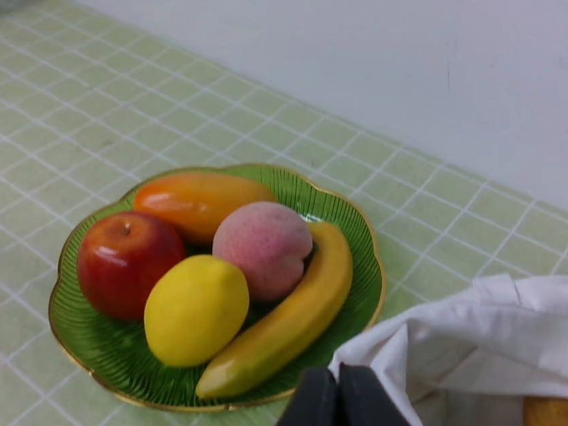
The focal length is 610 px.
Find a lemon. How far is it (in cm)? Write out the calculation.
Location: (198, 302)
Edges: (152, 352), (237, 268)
Apparent span = √((237 - 152)² + (352 - 268)²) = 120 px
True span ≈ 8.1 cm
Distance = focal length × true span / apparent span = 610 × 8.1 / 120 = 41.2 cm
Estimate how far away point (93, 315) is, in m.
0.467
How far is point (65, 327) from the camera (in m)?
0.442
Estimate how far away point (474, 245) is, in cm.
55.5
